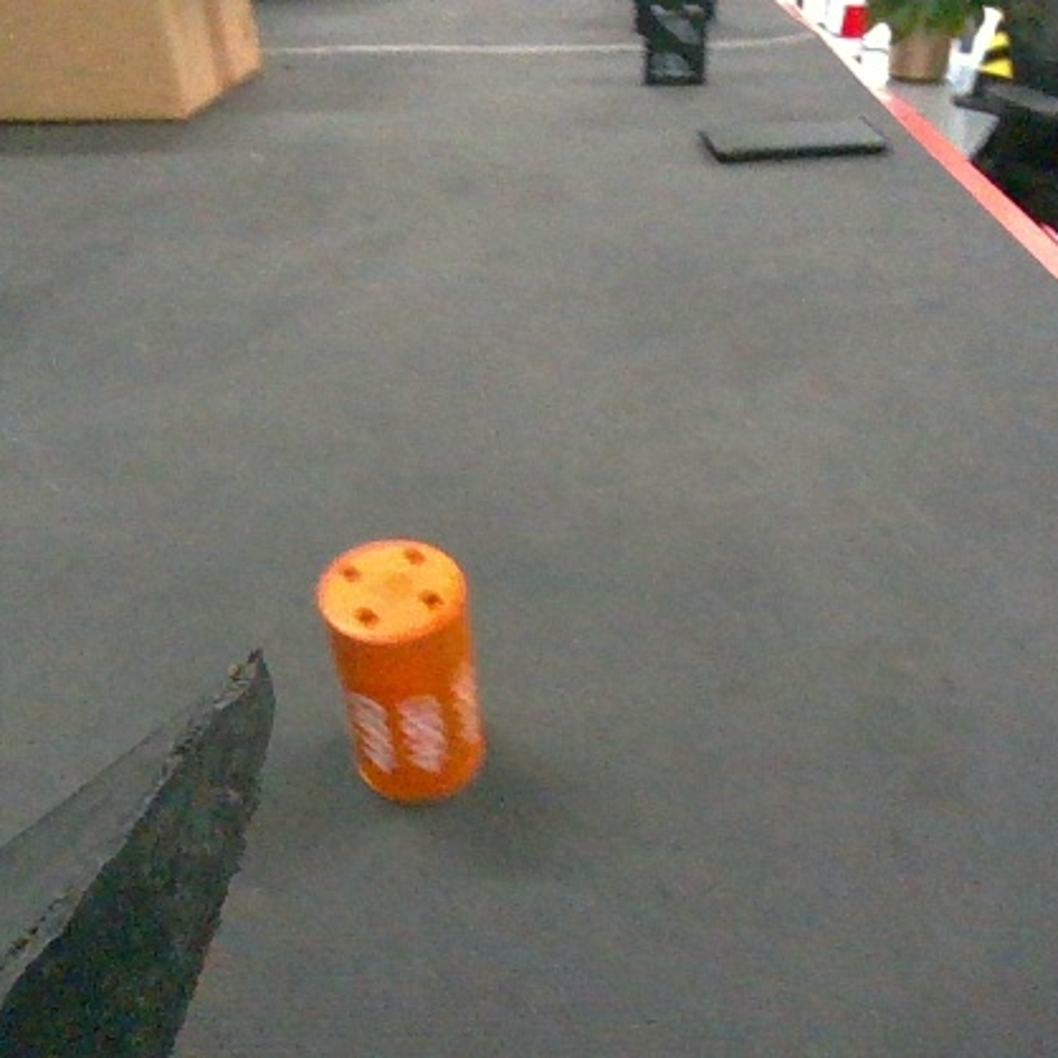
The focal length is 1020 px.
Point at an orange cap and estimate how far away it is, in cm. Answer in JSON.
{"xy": [406, 672], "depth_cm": 31.0}
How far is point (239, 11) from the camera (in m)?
1.21
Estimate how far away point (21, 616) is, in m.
0.43
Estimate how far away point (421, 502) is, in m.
0.49
